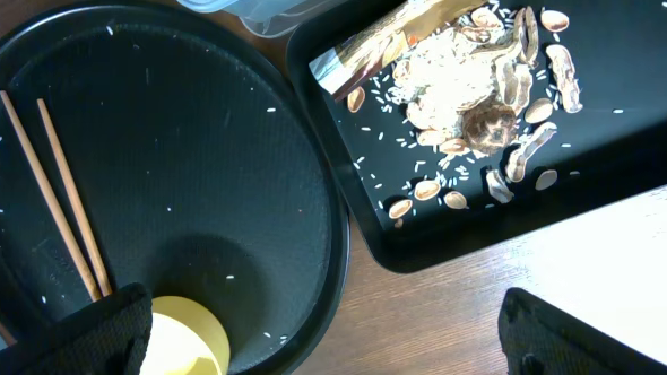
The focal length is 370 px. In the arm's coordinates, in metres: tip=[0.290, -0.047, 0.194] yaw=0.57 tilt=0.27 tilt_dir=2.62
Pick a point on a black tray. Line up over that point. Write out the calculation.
Black tray: pixel (624, 37)
Where the gripper would land: (357, 169)
Error right in the image ~ 0.177 m
Error up in the image ~ 0.096 m
Image right, in the arm's axes = (cos(yaw), sin(yaw)) = (cos(0.57), sin(0.57)) = (0.842, 0.540)
Image up, in the arm's axes = (-sin(yaw), cos(yaw)) = (-0.540, 0.842)
Move = error right * image right + error up * image up = 0.177 * (0.842, 0.540) + 0.096 * (-0.540, 0.842) = (0.097, 0.176) m
Goal = tip + move = (0.290, -0.047) + (0.097, 0.176) = (0.387, 0.129) m
Distance to move = sqrt(0.097**2 + 0.176**2) = 0.201 m
Lined up to begin with (within 0.02 m)? 0.201 >= 0.02, so no
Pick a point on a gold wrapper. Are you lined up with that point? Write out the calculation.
Gold wrapper: pixel (353, 60)
Where the gripper would land: (357, 169)
Error right in the image ~ -0.004 m
Error up in the image ~ 0.080 m
Image right, in the arm's axes = (cos(yaw), sin(yaw)) = (cos(0.57), sin(0.57)) = (0.842, 0.540)
Image up, in the arm's axes = (-sin(yaw), cos(yaw)) = (-0.540, 0.842)
Move = error right * image right + error up * image up = -0.004 * (0.842, 0.540) + 0.080 * (-0.540, 0.842) = (-0.047, 0.065) m
Goal = tip + move = (0.290, -0.047) + (-0.047, 0.065) = (0.243, 0.018) m
Distance to move = sqrt((-0.047)**2 + 0.065**2) = 0.080 m
Lined up (within 0.02 m)? 0.080 >= 0.02, so no
